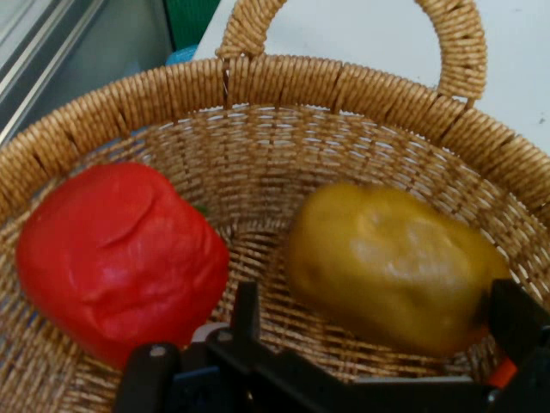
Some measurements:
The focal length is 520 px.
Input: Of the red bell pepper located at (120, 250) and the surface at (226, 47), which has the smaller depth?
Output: The red bell pepper located at (120, 250)
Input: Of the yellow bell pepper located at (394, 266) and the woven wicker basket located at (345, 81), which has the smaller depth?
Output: The yellow bell pepper
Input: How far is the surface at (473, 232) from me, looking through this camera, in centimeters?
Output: ~20.6 centimeters
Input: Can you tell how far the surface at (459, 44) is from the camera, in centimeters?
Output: ~19.8 centimeters
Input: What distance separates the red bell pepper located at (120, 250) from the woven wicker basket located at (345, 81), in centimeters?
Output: ~11.5 centimeters
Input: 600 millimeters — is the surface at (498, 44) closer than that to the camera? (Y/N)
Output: Y
